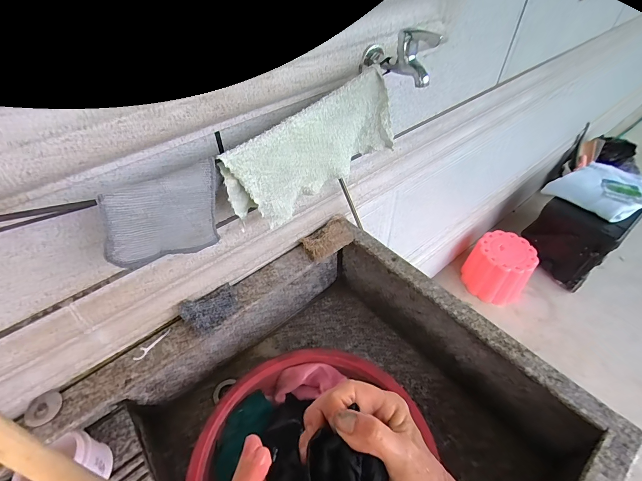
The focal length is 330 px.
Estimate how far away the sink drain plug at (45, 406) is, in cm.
48.5
